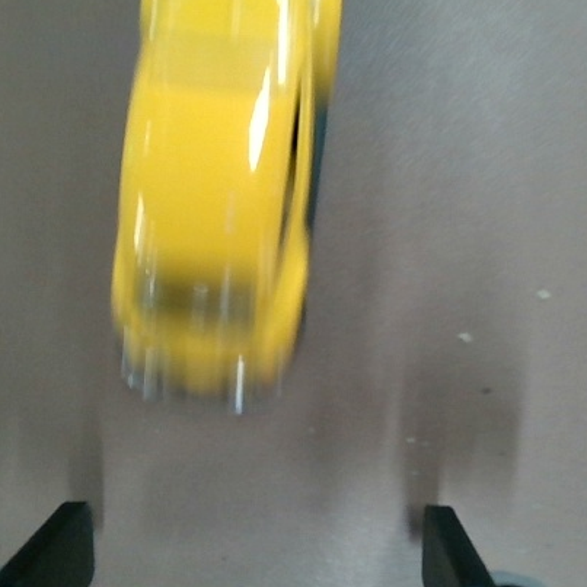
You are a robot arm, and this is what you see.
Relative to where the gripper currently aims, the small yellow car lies 0.0 inches left and 4.6 inches up.
